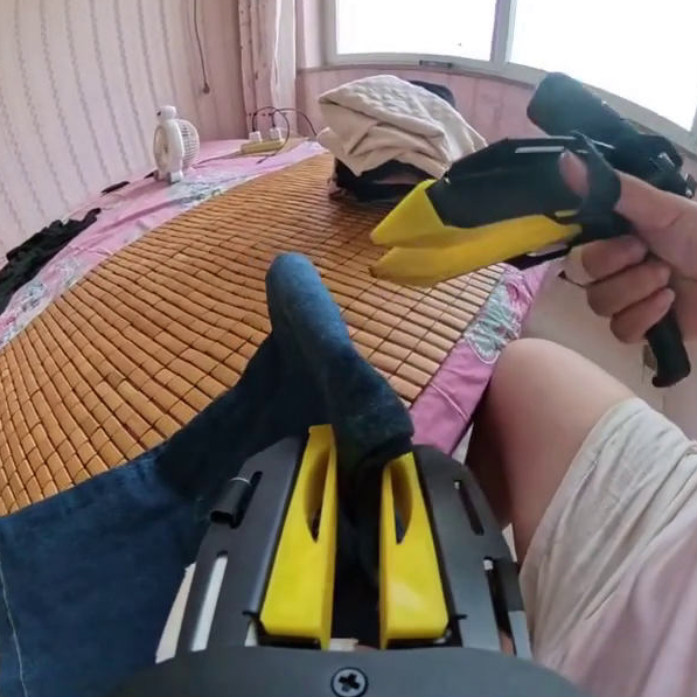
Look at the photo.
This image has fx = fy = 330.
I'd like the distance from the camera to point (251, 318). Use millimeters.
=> Approx. 516 millimeters
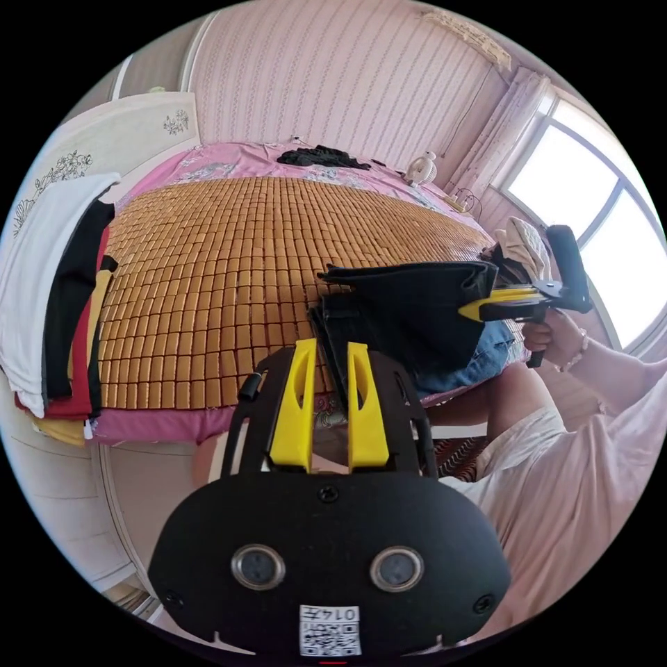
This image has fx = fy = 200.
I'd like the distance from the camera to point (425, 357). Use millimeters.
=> Approx. 348 millimeters
